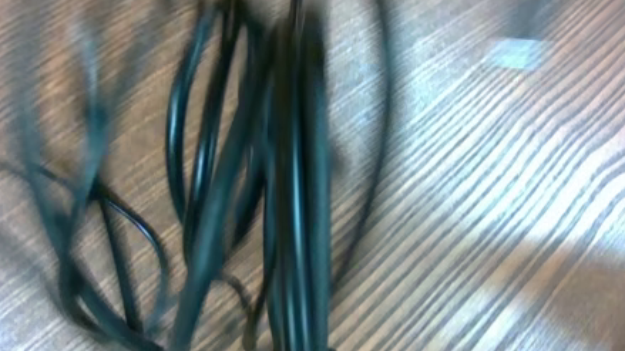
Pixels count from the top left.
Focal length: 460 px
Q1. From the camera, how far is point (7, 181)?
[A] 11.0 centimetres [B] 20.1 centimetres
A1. [B]

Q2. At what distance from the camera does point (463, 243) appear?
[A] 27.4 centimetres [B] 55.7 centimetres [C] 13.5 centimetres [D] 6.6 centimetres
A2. [A]

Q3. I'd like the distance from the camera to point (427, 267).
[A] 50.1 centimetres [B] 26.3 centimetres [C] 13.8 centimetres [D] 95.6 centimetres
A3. [B]

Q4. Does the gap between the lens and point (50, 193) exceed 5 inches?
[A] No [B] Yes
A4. [B]

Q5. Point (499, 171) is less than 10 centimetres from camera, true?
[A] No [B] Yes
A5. [A]

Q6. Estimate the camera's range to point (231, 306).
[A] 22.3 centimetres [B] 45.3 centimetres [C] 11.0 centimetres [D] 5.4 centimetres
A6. [A]

